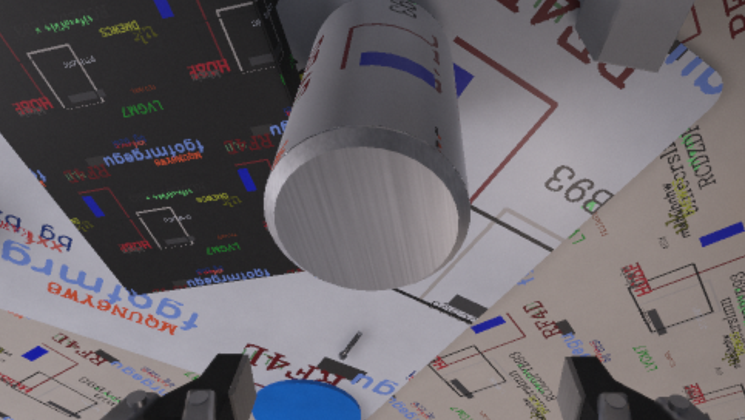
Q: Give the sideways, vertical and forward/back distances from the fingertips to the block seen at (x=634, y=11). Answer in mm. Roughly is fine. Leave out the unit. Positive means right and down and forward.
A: [+85, -82, +111]
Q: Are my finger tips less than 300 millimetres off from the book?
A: Yes
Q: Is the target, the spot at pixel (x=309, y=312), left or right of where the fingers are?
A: left
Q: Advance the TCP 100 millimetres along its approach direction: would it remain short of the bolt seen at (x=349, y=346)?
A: Yes
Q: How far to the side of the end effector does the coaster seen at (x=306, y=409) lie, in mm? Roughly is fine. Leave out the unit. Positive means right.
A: -85
